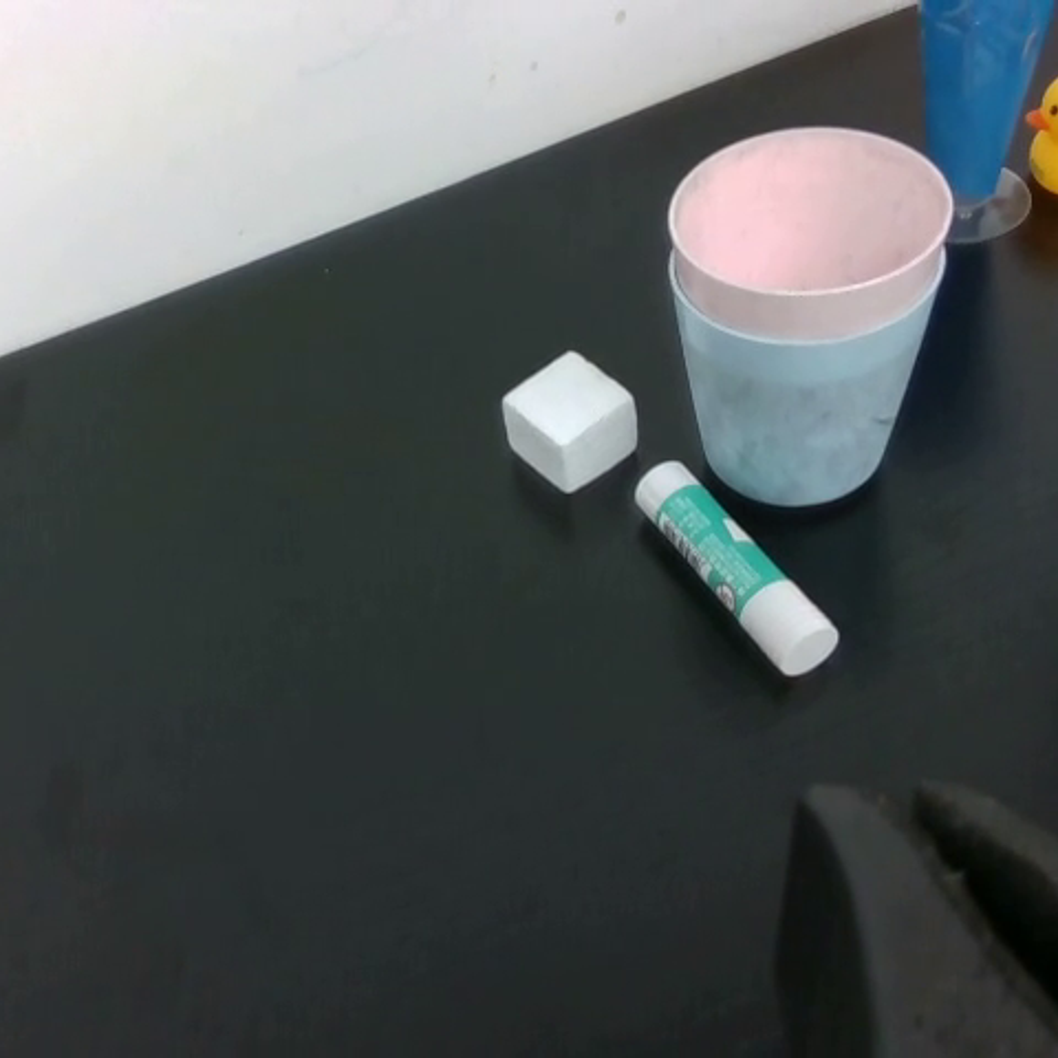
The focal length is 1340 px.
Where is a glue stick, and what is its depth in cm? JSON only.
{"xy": [783, 622], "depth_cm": 41.2}
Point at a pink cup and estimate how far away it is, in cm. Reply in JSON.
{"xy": [807, 232], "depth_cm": 43.5}
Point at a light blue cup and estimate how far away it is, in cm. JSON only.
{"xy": [799, 417], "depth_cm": 42.3}
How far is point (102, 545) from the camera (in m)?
0.519
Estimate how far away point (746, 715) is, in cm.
41.2
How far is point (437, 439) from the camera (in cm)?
52.1
